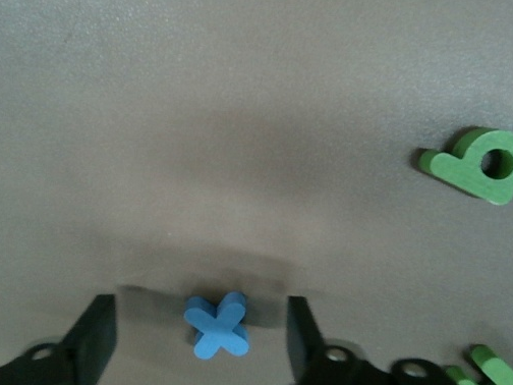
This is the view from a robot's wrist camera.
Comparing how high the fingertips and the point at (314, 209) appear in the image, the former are lower.
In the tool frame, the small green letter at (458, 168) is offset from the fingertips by 9 cm to the right, 7 cm up and 2 cm back.
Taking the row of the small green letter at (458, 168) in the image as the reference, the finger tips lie below it.
